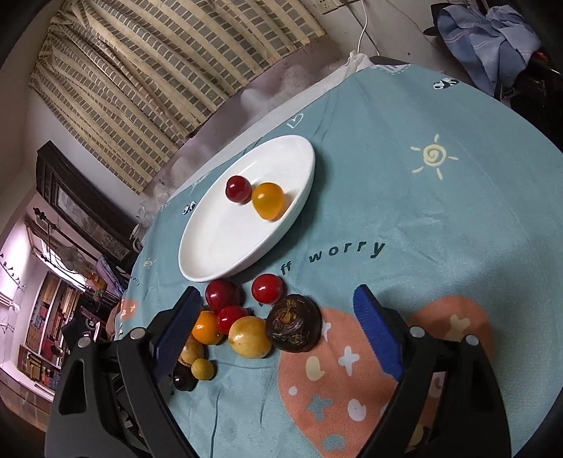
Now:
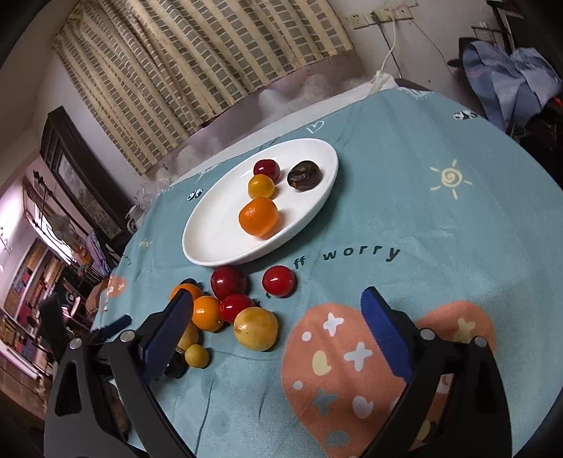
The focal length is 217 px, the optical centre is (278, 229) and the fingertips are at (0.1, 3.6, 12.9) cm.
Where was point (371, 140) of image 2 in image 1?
[348, 127]
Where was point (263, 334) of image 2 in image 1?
[256, 342]
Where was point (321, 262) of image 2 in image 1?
[307, 265]
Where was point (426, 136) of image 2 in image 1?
[404, 113]
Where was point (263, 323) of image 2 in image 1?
[254, 331]
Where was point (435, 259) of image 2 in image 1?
[422, 251]
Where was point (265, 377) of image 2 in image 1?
[263, 384]
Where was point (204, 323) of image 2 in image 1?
[204, 338]
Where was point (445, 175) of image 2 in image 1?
[427, 154]
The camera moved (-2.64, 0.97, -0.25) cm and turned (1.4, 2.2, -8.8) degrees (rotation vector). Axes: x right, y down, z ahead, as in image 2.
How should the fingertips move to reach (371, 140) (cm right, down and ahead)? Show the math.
In image 1: (348, 127)
Lens distortion: too large to triangulate
Depth by eye ≈ 26.8 cm
Right of the camera ≈ 13.1 cm
Down from the camera ≈ -12.6 cm
Offset = (right, down, depth) - fingertips = (13.1, -12.6, 26.8) - (0.1, 3.6, 12.9) = (13.0, -16.2, 13.9) cm
Between the fingers? no
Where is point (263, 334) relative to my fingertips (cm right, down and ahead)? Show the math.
In image 1: (256, 342)
Lens distortion: too large to triangulate
Depth by eye ≈ 15.2 cm
Right of the camera ≈ -1.2 cm
Down from the camera ≈ 8.0 cm
Offset = (right, down, depth) - fingertips = (-1.2, 8.0, 15.2) - (0.1, 3.6, 12.9) = (-1.3, 4.4, 2.3) cm
Between the fingers? no
